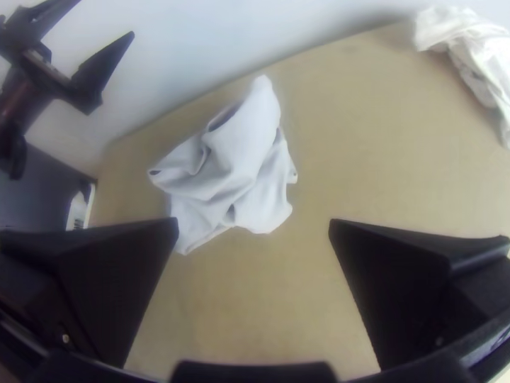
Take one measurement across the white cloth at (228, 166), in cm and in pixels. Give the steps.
Real span ≈ 18.7 cm
Endpoints: (163, 190), (287, 146)
Apparent span = √((287 - 163)² + (190 - 146)²) = 132 px
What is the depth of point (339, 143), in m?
0.333
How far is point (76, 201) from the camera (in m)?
0.970
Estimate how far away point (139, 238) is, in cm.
7.4
